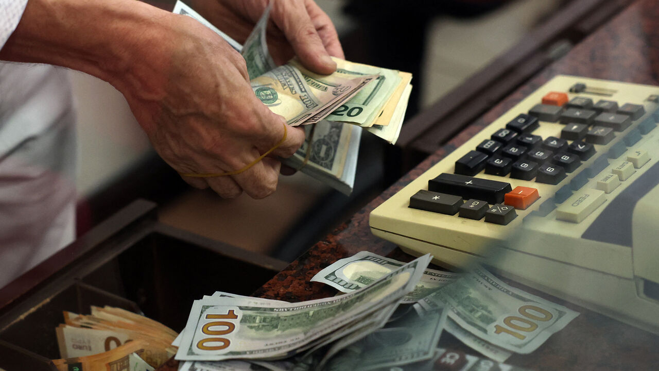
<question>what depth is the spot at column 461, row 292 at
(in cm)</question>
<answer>46 centimetres.</answer>
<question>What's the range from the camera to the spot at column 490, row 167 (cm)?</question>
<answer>53 centimetres.</answer>
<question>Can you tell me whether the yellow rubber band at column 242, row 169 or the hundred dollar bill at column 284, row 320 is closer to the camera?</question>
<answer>The hundred dollar bill.</answer>
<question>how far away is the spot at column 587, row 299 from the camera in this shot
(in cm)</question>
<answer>45 centimetres.</answer>
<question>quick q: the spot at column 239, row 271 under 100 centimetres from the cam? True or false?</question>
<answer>True.</answer>
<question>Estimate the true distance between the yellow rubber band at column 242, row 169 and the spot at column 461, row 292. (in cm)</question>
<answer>17 centimetres.</answer>
